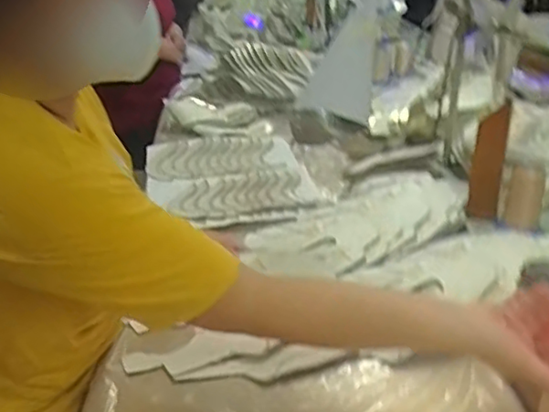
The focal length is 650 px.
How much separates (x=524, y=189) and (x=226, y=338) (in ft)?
1.602

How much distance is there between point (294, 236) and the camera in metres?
0.972

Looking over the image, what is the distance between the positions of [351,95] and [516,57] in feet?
2.890

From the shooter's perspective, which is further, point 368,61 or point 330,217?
point 330,217

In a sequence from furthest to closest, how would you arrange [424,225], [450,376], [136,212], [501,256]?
[424,225], [501,256], [450,376], [136,212]

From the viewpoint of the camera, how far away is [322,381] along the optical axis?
2.315 ft

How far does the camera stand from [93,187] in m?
0.583

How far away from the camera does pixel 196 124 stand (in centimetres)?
140.5

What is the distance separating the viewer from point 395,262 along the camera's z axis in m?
0.895

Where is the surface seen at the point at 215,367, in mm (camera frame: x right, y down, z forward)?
(-67, 182, 728)

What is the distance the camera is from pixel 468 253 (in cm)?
86.1

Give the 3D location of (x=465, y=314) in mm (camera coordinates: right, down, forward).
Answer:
(173, 99, 593)

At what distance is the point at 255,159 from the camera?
4.196 ft

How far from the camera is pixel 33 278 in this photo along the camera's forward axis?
23.89 inches

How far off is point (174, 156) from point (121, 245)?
0.675 meters

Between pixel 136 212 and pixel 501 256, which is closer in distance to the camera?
pixel 136 212

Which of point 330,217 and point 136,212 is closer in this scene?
point 136,212

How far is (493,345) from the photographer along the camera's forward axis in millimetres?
593

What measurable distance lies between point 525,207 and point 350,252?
26.3 cm

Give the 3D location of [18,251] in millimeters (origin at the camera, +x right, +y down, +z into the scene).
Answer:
(-236, 42, 594)

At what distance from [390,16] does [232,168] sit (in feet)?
2.364

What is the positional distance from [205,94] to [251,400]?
111.5 cm

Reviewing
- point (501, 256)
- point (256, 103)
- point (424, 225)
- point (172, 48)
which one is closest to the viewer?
point (501, 256)
